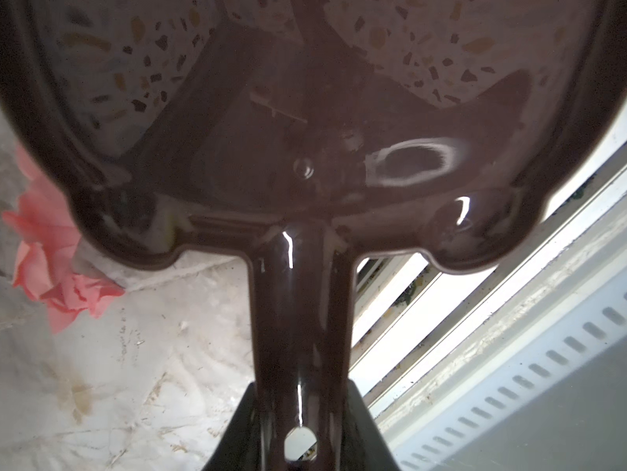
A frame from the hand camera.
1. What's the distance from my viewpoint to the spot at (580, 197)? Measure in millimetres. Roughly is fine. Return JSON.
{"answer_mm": 123}
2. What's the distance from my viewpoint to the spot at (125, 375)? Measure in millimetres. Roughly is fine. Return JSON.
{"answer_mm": 156}
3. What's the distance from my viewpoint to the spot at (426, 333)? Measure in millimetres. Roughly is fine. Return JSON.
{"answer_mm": 150}
